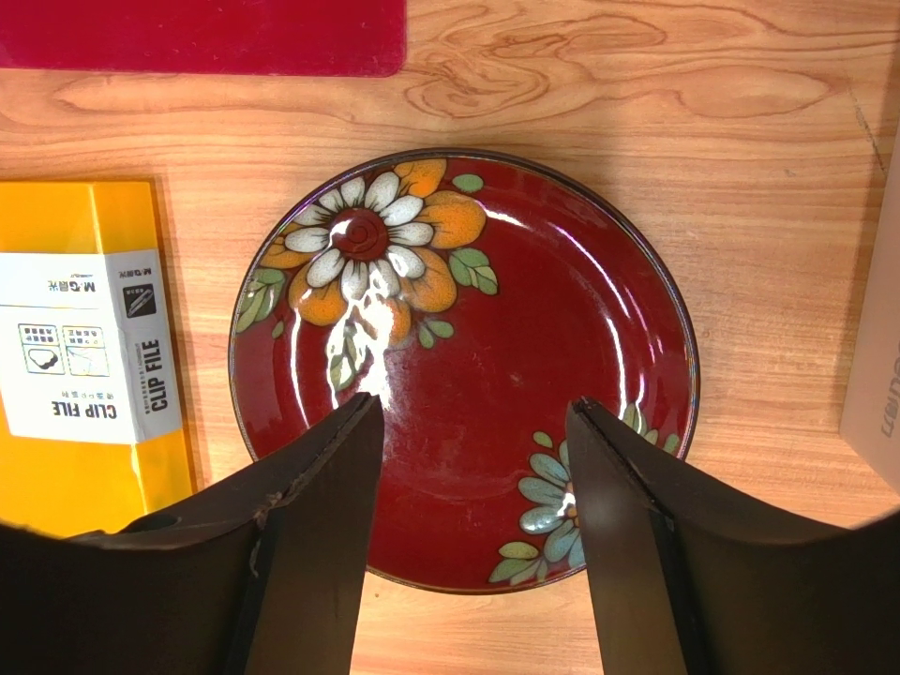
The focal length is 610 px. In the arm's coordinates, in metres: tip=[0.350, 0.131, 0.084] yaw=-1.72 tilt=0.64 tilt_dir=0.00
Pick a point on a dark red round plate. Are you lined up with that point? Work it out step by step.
Dark red round plate: pixel (502, 281)
Spot straight below the gripper: (492, 343)
Gap right in the picture ≈ 0.003 m
Gap up in the picture ≈ 0.022 m
Picture right, in the arm's axes = (cos(yaw), sin(yaw)) = (cos(-1.72), sin(-1.72)) = (-0.149, -0.989)
Picture up, in the arm's axes = (-sin(yaw), cos(yaw)) = (0.989, -0.149)
Move = gap right * picture right + gap up * picture up = 0.003 * (-0.149, -0.989) + 0.022 * (0.989, -0.149) = (0.021, -0.006) m
New position = tip + move = (0.350, 0.131) + (0.021, -0.006) = (0.371, 0.125) m
Distance to move = sqrt(0.021^2 + (-0.006)^2) = 0.022 m
Lined up (within 0.02 m)? 0.022 >= 0.02, so no
